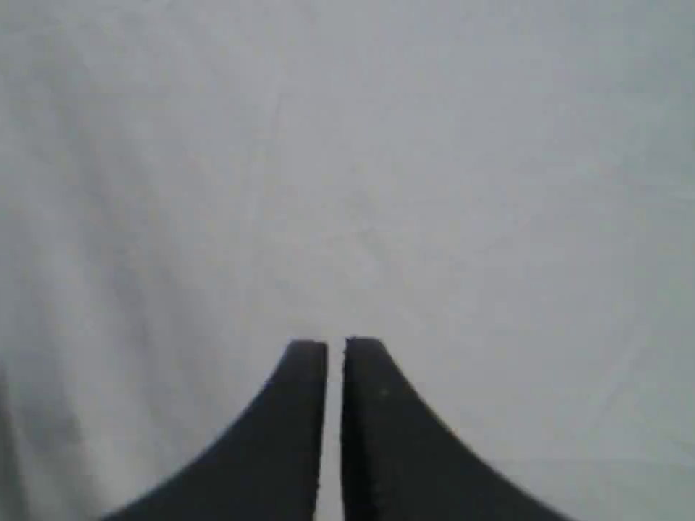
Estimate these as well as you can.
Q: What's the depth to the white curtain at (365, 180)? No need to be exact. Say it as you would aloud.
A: seven hundred sixty-three millimetres
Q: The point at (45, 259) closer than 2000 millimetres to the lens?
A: yes
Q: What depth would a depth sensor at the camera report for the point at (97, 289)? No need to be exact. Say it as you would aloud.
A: eight hundred thirty-three millimetres
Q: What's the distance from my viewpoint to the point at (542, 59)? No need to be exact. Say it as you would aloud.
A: seven hundred thirty-five millimetres
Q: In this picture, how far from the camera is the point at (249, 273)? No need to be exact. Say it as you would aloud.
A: seven hundred eighty-six millimetres
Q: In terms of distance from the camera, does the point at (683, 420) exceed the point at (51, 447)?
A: no
